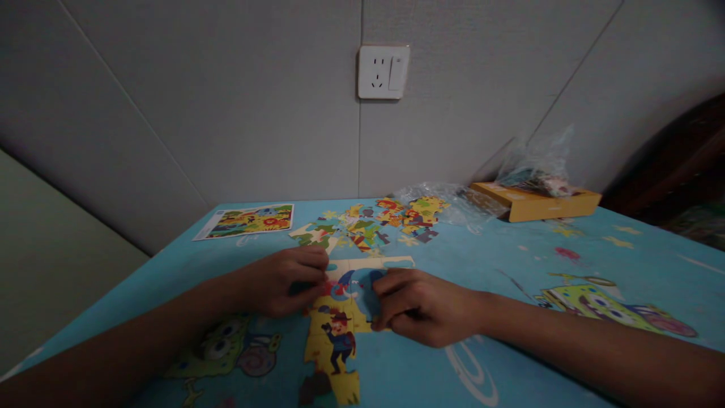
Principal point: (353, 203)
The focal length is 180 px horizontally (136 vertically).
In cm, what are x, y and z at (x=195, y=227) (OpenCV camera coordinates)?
(-34.5, 7.1, 38.4)

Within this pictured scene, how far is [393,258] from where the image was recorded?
288mm

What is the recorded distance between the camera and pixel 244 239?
1.103 feet

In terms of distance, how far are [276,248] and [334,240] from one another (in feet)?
0.336

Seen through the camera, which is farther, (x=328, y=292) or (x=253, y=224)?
(x=253, y=224)

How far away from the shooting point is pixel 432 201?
0.419m

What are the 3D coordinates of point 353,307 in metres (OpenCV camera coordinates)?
(0.001, 0.171, 0.217)

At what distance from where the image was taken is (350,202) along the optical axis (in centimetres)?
47.3

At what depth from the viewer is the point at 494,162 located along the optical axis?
444 millimetres

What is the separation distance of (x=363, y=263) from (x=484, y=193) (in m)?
0.356

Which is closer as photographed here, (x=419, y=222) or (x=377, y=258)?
(x=377, y=258)

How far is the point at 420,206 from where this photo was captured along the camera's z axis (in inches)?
16.15

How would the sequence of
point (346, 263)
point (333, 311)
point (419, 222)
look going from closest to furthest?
point (333, 311) → point (346, 263) → point (419, 222)

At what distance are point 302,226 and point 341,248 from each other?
11.2 centimetres

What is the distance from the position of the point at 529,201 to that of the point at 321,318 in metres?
0.480

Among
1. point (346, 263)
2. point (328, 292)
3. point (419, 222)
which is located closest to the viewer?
point (328, 292)

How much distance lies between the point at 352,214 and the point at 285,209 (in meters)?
0.169

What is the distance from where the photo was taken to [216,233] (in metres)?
0.356

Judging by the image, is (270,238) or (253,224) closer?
(270,238)

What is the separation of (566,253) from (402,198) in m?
0.311

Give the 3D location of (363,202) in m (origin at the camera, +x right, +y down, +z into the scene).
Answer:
(0.028, -0.001, 0.465)

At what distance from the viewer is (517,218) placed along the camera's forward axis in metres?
0.376

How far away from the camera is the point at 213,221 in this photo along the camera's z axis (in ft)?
1.315
